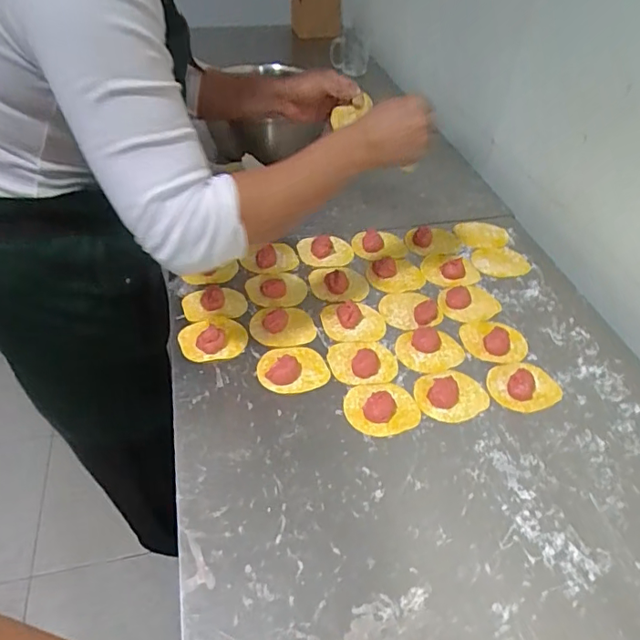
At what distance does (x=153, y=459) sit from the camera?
3.161 ft

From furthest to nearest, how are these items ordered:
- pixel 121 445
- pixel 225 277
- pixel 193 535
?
pixel 121 445
pixel 225 277
pixel 193 535

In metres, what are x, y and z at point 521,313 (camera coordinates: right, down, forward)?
(0.290, -0.010, 0.741)

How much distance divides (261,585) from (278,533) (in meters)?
0.050

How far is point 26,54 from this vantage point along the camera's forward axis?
1.648 feet

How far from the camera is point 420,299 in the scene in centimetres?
74.9

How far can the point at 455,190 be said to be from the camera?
98.5 cm

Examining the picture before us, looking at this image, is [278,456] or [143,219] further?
[278,456]

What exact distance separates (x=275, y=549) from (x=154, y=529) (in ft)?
2.591

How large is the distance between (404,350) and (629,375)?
0.290m

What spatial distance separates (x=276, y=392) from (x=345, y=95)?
1.390ft

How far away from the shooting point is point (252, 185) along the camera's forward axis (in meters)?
0.527

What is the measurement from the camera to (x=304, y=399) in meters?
0.628

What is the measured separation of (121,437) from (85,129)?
57.0cm

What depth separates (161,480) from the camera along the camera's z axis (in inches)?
40.13

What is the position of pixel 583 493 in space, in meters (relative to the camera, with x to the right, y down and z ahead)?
(0.281, 0.185, 0.550)

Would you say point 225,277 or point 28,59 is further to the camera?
point 225,277

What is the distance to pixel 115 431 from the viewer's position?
35.20 inches

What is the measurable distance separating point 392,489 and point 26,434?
1381 millimetres

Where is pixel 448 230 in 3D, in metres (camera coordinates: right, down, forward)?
(0.216, -0.151, 0.871)

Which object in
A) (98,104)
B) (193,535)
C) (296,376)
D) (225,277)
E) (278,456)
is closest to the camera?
(98,104)

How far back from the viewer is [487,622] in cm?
45.8
